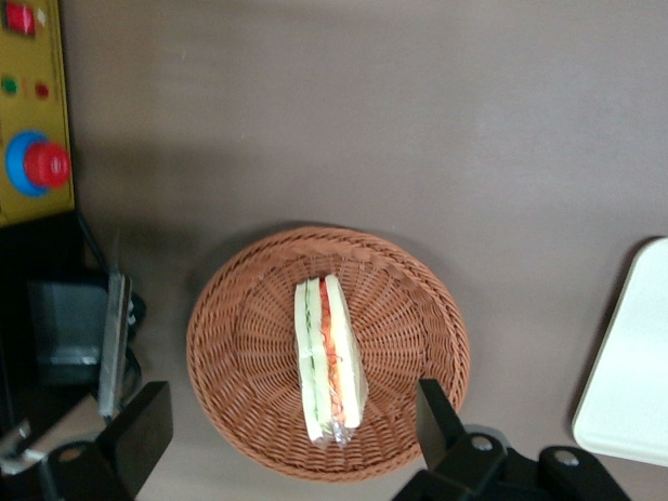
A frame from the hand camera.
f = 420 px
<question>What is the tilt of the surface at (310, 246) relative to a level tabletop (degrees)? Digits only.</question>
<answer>58</answer>
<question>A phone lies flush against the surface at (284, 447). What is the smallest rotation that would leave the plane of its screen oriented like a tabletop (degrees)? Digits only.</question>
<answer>58</answer>
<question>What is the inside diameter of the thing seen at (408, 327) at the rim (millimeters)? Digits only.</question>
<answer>272</answer>
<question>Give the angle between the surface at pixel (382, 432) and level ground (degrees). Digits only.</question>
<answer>49</answer>
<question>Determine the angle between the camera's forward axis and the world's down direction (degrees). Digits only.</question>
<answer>16</answer>
